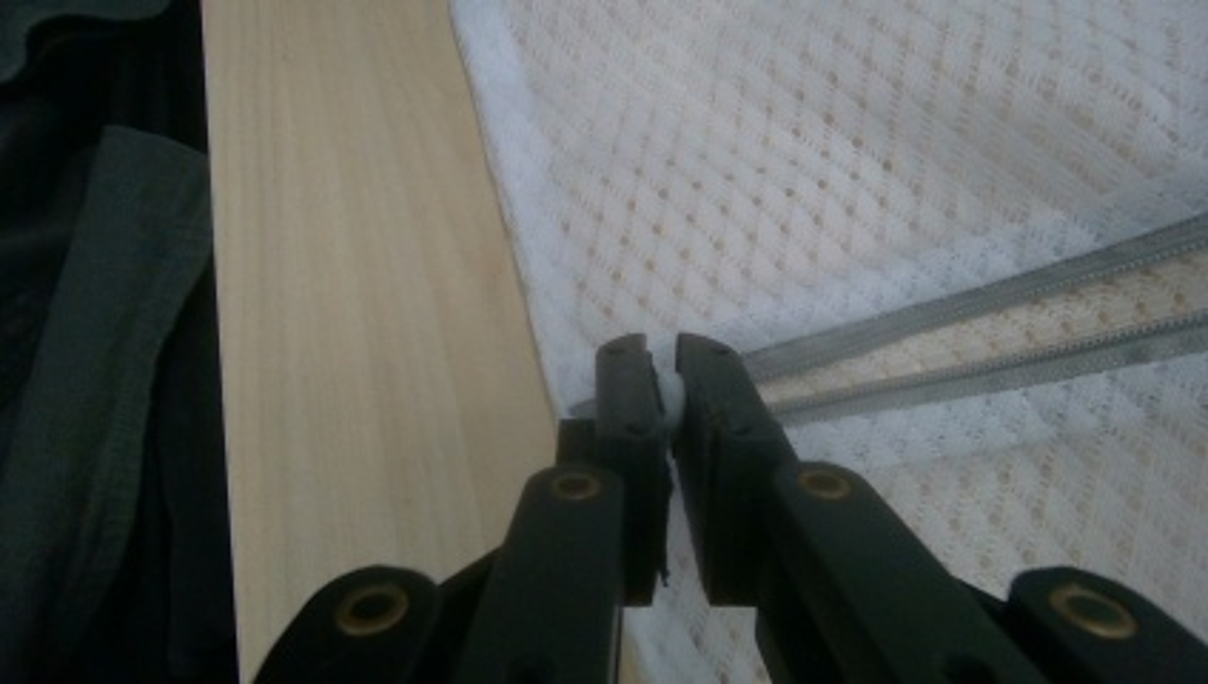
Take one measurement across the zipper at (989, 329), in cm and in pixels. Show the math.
Real size ≈ 1.9 cm
Opposite edges: (977, 288), (1008, 389)
Size in pixels = √((1008 − 977)² + (389 − 288)²) = 106 px
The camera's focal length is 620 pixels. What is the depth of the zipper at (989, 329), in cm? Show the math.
Depth = focal length × real size ÷ size in pixels = 620 × 1.9 ÷ 106 = 11.1 cm
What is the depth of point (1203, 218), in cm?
11.2
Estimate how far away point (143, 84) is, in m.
0.204
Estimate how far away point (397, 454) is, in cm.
12.6
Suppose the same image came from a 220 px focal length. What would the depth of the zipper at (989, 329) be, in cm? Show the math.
Depth = focal length × real size ÷ size in pixels = 220 × 1.9 ÷ 106 = 3.9 cm
